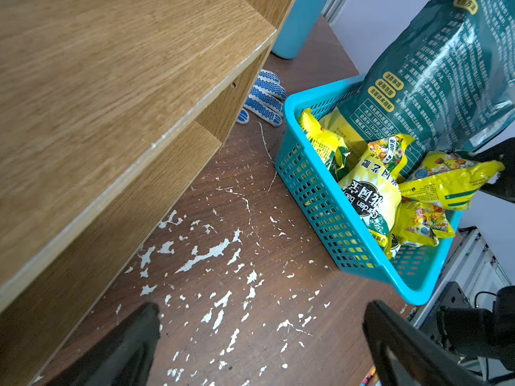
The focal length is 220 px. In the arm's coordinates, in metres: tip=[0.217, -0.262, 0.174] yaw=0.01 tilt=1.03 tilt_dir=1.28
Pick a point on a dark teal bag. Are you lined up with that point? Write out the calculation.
Dark teal bag: pixel (439, 81)
Where the gripper would land, going straight down: (188, 313)
Error right in the image ≈ 0.216 m
Error up in the image ≈ 0.222 m
Image right, in the arm's axes = (cos(yaw), sin(yaw)) = (cos(0.01), sin(0.01)) = (1.000, 0.010)
Image up, in the arm's axes = (-sin(yaw), cos(yaw)) = (-0.010, 1.000)
Move = error right · image right + error up · image up = 0.216 · (1.000, 0.010) + 0.222 · (-0.010, 1.000) = (0.214, 0.224) m
Goal = tip + move = (0.217, -0.262) + (0.214, 0.224) = (0.431, -0.038) m
Distance to move = √(0.214² + 0.224²) = 0.310 m
Lined up (within 0.02 m)? 0.310 ≥ 0.02, so no
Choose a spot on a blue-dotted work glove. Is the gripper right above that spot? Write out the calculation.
Blue-dotted work glove: pixel (267, 94)
Where the gripper would land, going straight down: (188, 313)
Error right in the image ≈ 0.090 m
Error up in the image ≈ 0.330 m
Image right, in the arm's axes = (cos(yaw), sin(yaw)) = (cos(0.01), sin(0.01)) = (1.000, 0.010)
Image up, in the arm's axes = (-sin(yaw), cos(yaw)) = (-0.010, 1.000)
Move = error right · image right + error up · image up = 0.090 · (1.000, 0.010) + 0.330 · (-0.010, 1.000) = (0.087, 0.331) m
Goal = tip + move = (0.217, -0.262) + (0.087, 0.331) = (0.304, 0.069) m
Distance to move = √(0.087² + 0.331²) = 0.342 m
Lined up (within 0.02 m)? 0.342 ≥ 0.02, so no
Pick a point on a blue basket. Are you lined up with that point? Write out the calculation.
Blue basket: pixel (411, 272)
Where the gripper would land, going straight down: (188, 313)
Error right in the image ≈ 0.246 m
Error up in the image ≈ 0.041 m
Image right, in the arm's axes = (cos(yaw), sin(yaw)) = (cos(0.01), sin(0.01)) = (1.000, 0.010)
Image up, in the arm's axes = (-sin(yaw), cos(yaw)) = (-0.010, 1.000)
Move = error right · image right + error up · image up = 0.246 · (1.000, 0.010) + 0.041 · (-0.010, 1.000) = (0.246, 0.043) m
Goal = tip + move = (0.217, -0.262) + (0.246, 0.043) = (0.463, -0.219) m
Distance to move = √(0.246² + 0.043²) = 0.250 m
Lined up (within 0.02 m)? 0.250 ≥ 0.02, so no
